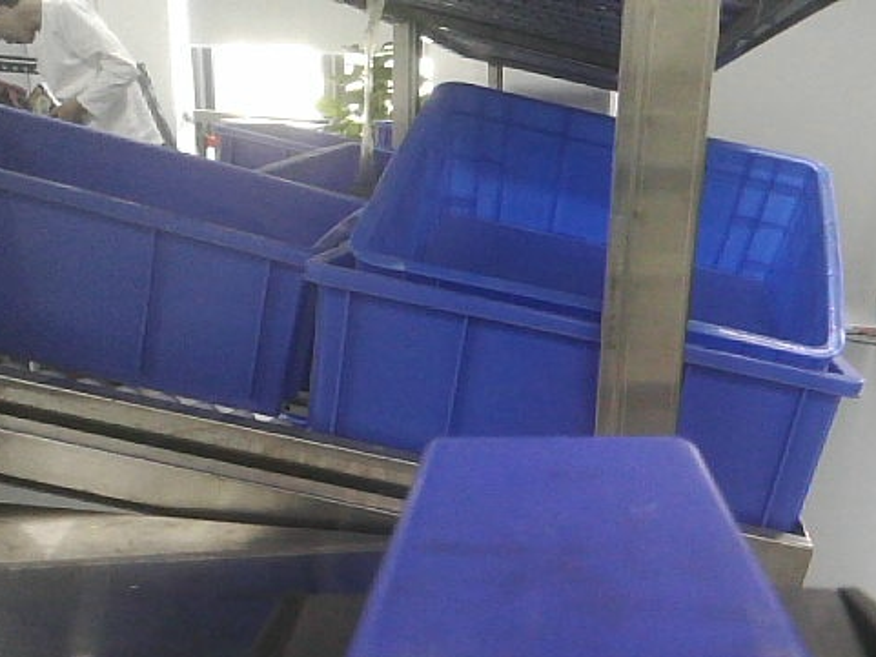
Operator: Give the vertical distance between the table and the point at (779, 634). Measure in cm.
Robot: 29 centimetres
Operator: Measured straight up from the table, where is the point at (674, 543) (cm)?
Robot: 29 centimetres
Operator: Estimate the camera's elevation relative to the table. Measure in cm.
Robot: 33 centimetres
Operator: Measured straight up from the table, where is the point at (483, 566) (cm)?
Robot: 29 centimetres
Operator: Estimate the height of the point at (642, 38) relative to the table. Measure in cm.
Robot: 39 centimetres
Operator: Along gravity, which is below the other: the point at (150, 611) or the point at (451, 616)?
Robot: the point at (150, 611)
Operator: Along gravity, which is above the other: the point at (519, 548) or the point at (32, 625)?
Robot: the point at (519, 548)
